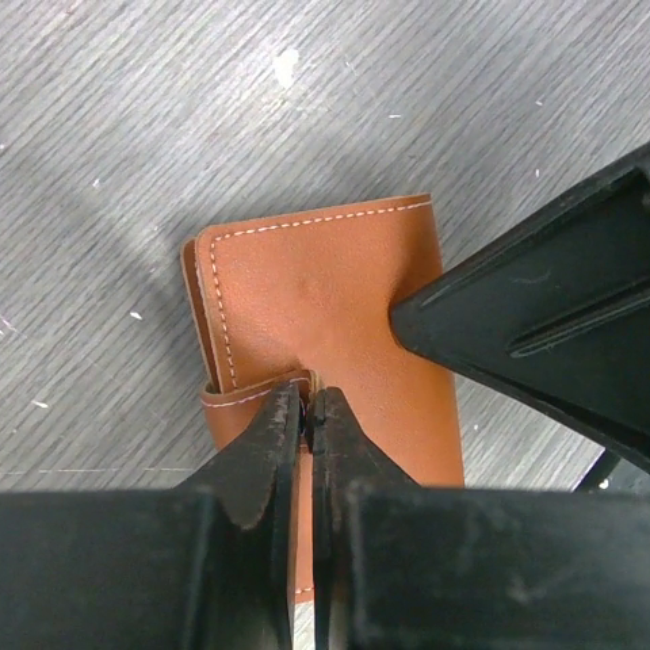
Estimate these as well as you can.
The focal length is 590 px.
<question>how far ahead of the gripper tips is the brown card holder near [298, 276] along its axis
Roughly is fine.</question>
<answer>2 centimeters.</answer>
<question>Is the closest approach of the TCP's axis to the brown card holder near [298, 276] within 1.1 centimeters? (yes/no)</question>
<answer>no</answer>
